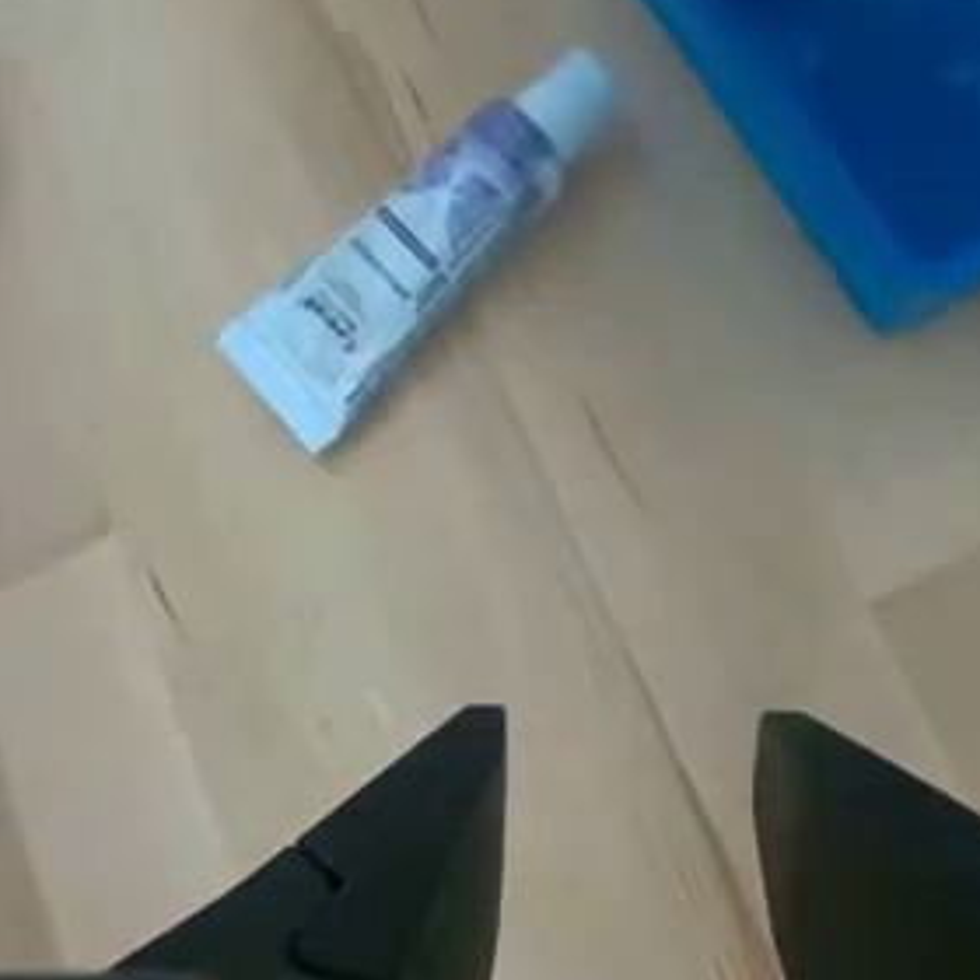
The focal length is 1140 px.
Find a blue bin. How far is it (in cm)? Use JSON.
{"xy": [964, 92], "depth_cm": 23.9}
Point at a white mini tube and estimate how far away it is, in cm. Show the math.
Position in the image: (320, 344)
Edges: (265, 400), (599, 66)
Span in pixels = sqrt((599 - 265)^2 + (400 - 66)^2) = 472 px
Physical span: about 10.0 cm
Distance = focal length * physical span / span in pixels = 1140 * 10.0 / 472 = 24.2 cm
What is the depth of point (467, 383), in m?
0.247
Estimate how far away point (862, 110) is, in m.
0.243
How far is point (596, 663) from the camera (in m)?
0.229
